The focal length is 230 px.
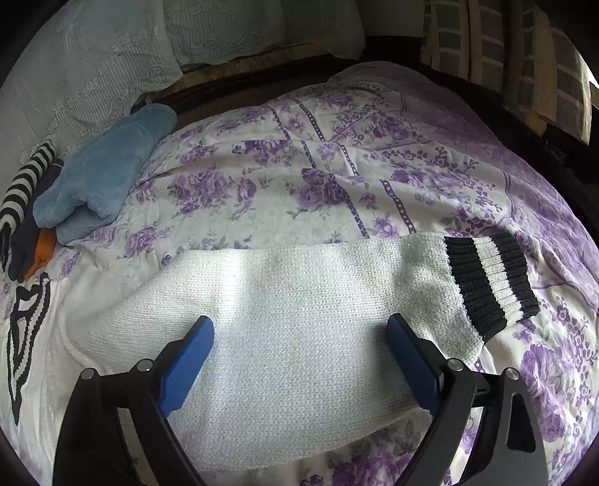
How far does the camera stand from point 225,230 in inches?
6.31

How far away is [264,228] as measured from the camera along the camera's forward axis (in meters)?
0.155

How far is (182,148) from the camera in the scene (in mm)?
231

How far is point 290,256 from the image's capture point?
13.5 centimetres

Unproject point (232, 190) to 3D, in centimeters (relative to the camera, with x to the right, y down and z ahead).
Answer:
(-5.8, -5.5, 18.6)

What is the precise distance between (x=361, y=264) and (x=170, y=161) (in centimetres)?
23.5

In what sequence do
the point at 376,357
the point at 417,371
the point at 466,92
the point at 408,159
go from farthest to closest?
the point at 466,92 > the point at 408,159 > the point at 376,357 > the point at 417,371

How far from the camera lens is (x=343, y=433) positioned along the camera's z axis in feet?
0.249

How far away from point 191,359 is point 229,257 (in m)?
0.068

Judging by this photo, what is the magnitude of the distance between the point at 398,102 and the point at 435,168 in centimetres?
12.6

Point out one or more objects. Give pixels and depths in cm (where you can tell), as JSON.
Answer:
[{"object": "bedspread", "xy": [337, 179], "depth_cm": 16.0}, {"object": "pale lace cover", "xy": [93, 67]}, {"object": "folded blue towel", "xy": [100, 179]}]

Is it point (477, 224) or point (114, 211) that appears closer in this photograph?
point (477, 224)

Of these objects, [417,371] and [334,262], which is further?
[334,262]

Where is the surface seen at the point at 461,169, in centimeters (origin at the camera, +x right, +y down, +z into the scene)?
(15.2, -8.0, 17.0)

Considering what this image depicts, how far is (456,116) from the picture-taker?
0.213m

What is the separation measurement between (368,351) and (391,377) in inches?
0.67

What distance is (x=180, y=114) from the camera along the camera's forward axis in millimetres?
389

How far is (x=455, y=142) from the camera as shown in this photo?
19.1 centimetres
